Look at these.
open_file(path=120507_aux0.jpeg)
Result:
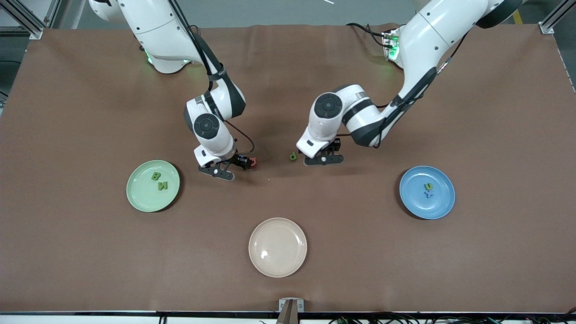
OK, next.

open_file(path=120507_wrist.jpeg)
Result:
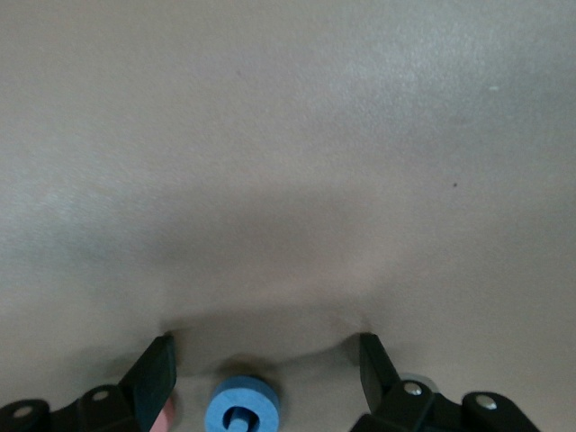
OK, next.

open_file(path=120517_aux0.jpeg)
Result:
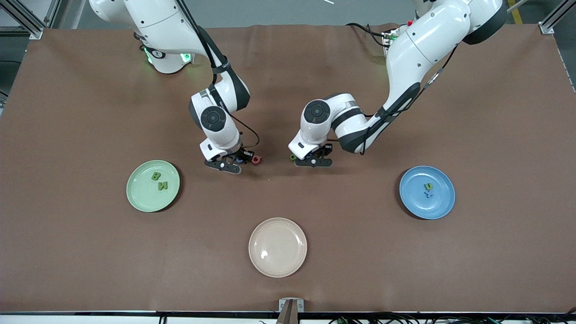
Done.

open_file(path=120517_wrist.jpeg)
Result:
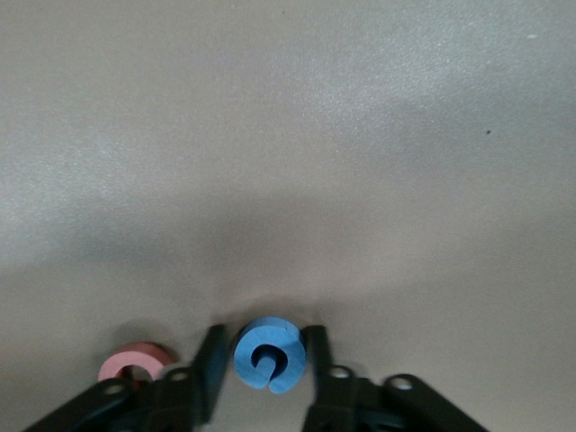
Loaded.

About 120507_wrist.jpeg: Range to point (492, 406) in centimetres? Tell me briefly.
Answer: Close to 9.4 cm.
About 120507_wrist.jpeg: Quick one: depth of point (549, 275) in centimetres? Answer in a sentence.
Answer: The camera is 14.2 cm from point (549, 275).
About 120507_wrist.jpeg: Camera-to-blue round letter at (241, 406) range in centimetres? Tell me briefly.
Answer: Estimated at 14.8 cm.
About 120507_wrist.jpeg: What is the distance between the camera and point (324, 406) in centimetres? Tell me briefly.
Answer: About 15.3 cm.
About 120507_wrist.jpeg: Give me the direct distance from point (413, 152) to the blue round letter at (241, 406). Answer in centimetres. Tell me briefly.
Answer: 12.7 cm
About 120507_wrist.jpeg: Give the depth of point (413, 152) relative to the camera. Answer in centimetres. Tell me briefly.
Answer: Depth: 13.5 cm.
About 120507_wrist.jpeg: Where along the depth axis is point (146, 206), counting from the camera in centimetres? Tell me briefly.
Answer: 14.0 cm, roughly.
